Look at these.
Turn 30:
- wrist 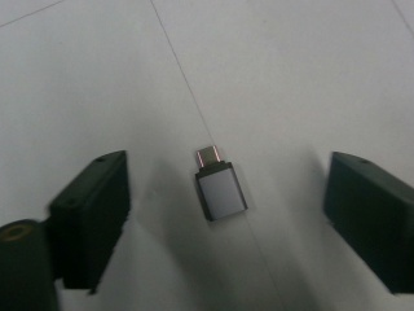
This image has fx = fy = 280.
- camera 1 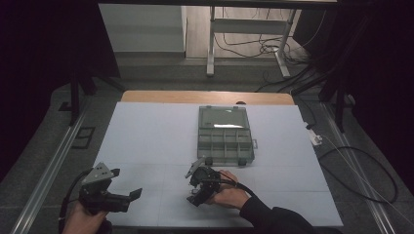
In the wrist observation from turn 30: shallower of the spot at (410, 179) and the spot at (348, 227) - The spot at (348, 227)
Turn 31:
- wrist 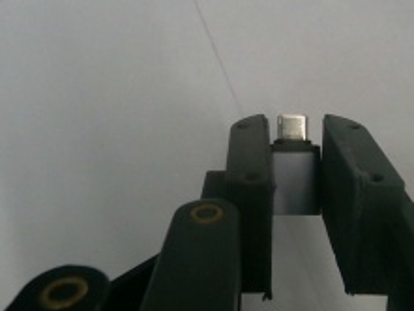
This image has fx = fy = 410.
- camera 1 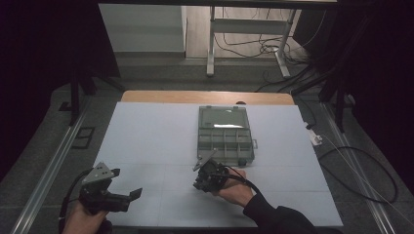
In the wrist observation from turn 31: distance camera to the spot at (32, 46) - 17 cm
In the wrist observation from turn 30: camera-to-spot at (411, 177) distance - 11 cm
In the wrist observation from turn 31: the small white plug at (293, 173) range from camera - 10 cm
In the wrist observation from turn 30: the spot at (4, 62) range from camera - 12 cm
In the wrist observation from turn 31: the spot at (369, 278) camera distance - 8 cm
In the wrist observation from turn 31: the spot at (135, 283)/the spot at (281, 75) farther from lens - The spot at (281, 75)
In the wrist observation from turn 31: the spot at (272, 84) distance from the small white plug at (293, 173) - 6 cm
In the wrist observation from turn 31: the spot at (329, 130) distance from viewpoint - 9 cm
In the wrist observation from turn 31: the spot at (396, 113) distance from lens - 13 cm
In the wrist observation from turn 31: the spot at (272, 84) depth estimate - 14 cm
